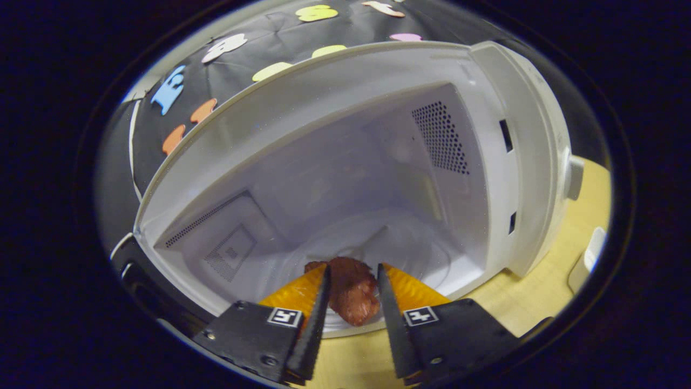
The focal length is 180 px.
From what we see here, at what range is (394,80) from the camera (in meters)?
0.05

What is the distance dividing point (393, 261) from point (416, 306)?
5.13 inches

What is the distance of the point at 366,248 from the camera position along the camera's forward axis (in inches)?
9.36

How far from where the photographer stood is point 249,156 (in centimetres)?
6.2

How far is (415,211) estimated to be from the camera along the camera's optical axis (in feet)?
0.83

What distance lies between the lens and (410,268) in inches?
6.87

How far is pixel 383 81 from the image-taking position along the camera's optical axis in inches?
2.11

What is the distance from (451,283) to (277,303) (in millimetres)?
155

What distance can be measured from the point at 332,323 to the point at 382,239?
0.487 ft

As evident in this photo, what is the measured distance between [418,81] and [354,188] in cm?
34.4

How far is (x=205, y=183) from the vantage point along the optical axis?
0.06m

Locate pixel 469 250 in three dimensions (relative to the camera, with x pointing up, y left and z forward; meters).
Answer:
(-0.061, -0.125, 0.138)

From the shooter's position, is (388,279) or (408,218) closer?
(388,279)

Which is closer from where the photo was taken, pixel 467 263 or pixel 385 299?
pixel 385 299

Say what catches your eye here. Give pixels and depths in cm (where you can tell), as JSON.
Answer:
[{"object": "turntable plate", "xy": [421, 253], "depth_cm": 18.6}, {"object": "food", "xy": [351, 288], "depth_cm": 12.0}, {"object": "open microwave", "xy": [378, 162]}]

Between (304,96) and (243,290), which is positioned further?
(243,290)

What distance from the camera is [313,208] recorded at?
405 mm

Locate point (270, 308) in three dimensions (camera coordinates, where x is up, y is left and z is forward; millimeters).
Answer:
(-59, 36, 60)
